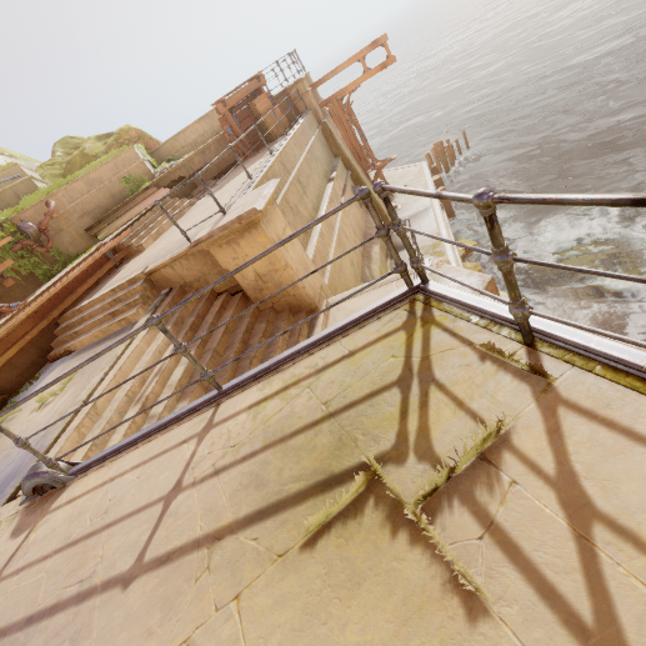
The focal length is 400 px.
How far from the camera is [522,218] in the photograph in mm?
17971

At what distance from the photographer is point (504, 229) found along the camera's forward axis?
710 inches

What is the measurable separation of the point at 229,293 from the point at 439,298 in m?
5.82

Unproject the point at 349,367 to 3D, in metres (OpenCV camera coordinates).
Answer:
(0.20, 0.36, 3.19)

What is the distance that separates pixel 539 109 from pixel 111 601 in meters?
32.5

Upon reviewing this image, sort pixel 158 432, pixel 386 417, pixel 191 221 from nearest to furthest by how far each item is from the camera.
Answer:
1. pixel 386 417
2. pixel 158 432
3. pixel 191 221

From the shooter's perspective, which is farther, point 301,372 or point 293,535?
point 301,372

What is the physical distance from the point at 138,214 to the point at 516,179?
18.3 m

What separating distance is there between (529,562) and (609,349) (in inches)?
45.8

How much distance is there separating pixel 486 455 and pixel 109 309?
8460 mm

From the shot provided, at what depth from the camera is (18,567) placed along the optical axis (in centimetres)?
342

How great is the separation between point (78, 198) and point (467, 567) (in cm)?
1526

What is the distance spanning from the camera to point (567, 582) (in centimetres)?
154

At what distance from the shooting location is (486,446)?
6.94 feet

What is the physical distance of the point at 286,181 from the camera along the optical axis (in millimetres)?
10661

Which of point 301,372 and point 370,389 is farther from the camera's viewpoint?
point 301,372

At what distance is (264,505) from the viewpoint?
2560 mm

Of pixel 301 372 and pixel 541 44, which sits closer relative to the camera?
pixel 301 372

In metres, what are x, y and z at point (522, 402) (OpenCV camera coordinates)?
(1.07, 0.43, 2.20)

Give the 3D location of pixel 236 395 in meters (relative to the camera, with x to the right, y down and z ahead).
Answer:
(-0.82, 0.68, 3.74)

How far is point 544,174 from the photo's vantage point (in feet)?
65.3

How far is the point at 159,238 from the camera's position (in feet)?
36.9

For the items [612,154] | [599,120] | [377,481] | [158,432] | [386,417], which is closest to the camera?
[377,481]
